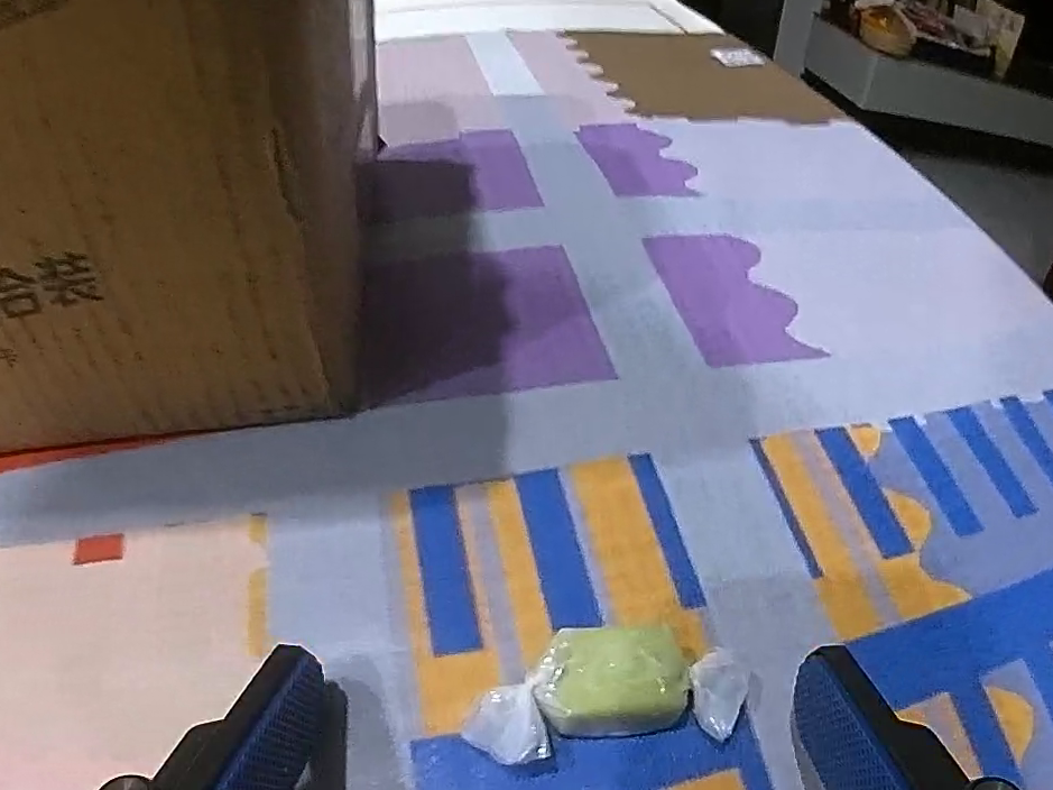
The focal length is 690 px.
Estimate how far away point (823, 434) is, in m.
0.17
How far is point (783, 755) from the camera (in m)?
0.12
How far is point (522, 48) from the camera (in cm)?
35.3
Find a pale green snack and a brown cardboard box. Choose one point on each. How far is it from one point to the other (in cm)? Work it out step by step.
Pale green snack: pixel (602, 680), depth ≈ 11.5 cm
Brown cardboard box: pixel (3, 164), depth ≈ 8.6 cm
Gap in the image plane ≈ 14.1 cm
Depth gap = 11.5 − 8.6 = 2.9 cm
Straight-line distance = √(gap in the image plane² + depth gap²) = √(14.1² + 2.9²) = 14.4 cm
